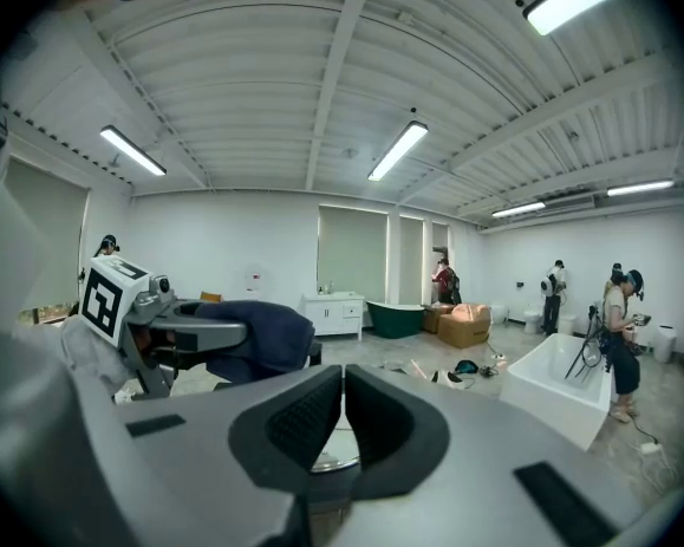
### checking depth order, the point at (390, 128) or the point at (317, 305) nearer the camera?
The point at (390, 128).

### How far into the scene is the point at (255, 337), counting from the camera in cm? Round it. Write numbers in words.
Eighteen centimetres.

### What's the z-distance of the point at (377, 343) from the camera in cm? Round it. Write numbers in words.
Two hundred eighty-nine centimetres.

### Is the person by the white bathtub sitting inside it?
No, that person is standing beside the tub.

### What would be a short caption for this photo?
Gripper's view of a bathroom-fixture workspace

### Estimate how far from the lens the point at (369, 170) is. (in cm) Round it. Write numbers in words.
Two hundred seventy centimetres.

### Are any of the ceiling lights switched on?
Yes, the long ceiling lights are glowing.

